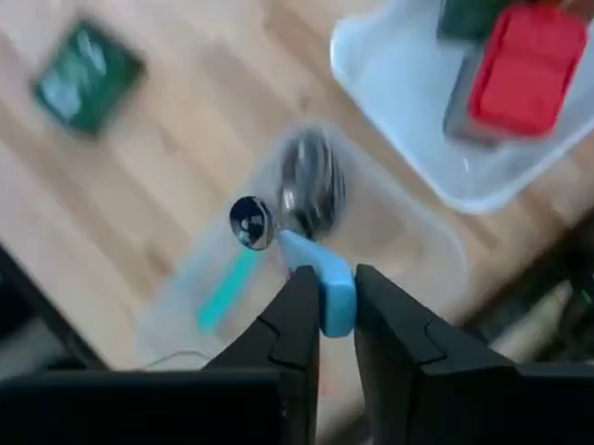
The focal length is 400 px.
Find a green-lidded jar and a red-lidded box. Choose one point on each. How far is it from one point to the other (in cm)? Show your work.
Green-lidded jar: pixel (92, 73), depth ≈ 31.5 cm
Red-lidded box: pixel (512, 84), depth ≈ 21.6 cm
Offset across the image ≈ 28.3 cm
Depth offset = 31.5 - 21.6 = 9.9 cm
Total distance = √(offset across the image² + depth offset²) = √(28.3² + 9.9²) = 30.0 cm
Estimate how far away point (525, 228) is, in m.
0.300
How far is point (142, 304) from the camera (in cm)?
35.2
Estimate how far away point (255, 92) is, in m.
0.326
